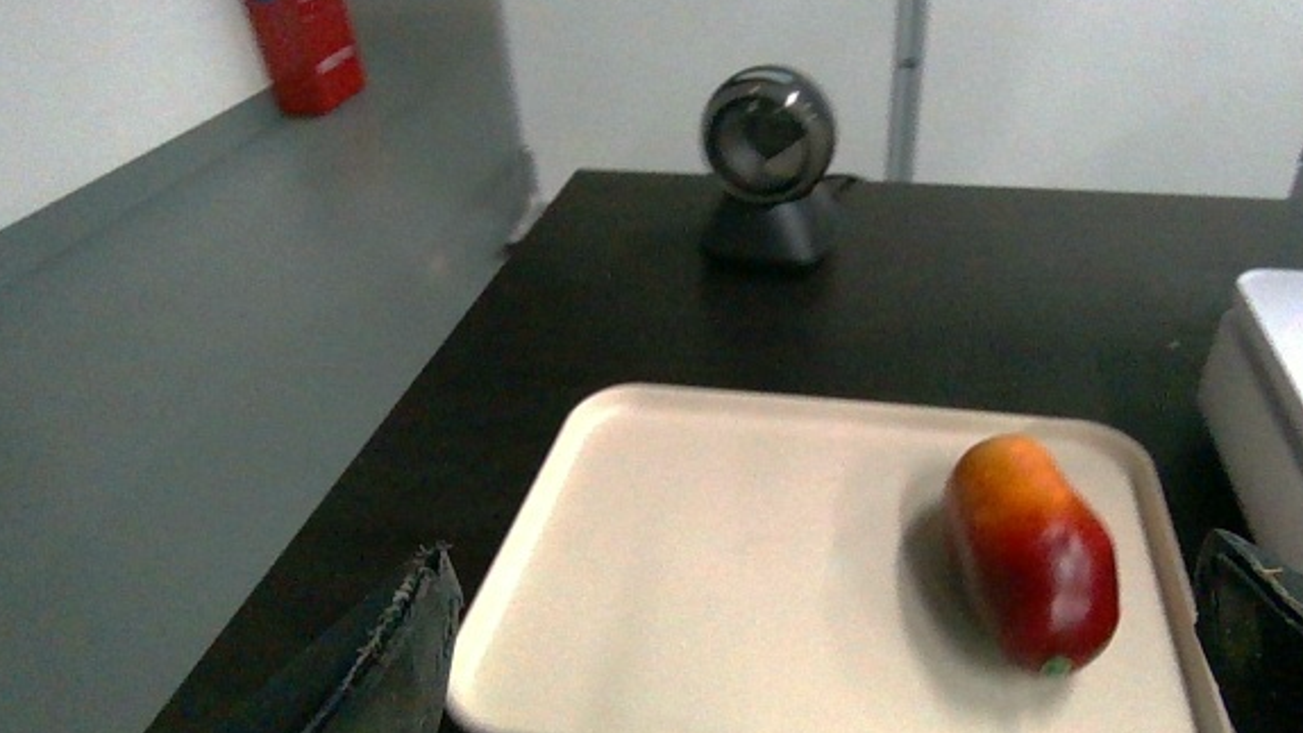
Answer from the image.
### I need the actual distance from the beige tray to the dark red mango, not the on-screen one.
about 140 millimetres

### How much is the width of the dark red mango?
about 60 millimetres

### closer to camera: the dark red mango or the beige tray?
the dark red mango

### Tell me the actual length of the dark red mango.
about 106 millimetres

